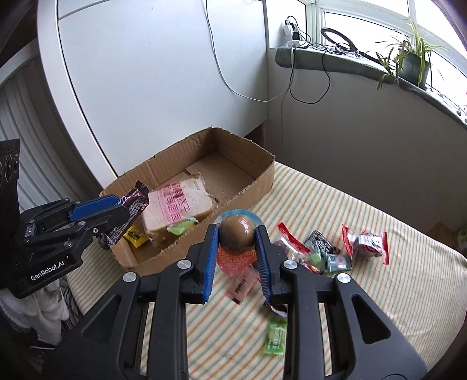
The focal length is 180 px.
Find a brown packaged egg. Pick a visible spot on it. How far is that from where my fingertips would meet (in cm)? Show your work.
Where the fingertips would meet: at (236, 234), depth ≈ 12.9 cm
Brown packaged egg: at (235, 229), depth ≈ 11.4 cm
Forward = object depth − fingertip depth = 11.4 − 12.9 = -1.5 cm
Right of the fingertips ≈ 0.0 cm
Down from the fingertips ≈ -0.8 cm
Straight-line distance = √(forward² + right² + down²) = √((-1.5)² + 0.0² + (-0.8)²) = 1.7 cm
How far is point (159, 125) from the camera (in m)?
0.36
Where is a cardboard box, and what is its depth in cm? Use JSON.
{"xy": [237, 170], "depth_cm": 33.4}
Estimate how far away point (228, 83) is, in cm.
46.9
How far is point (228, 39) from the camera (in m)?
0.38
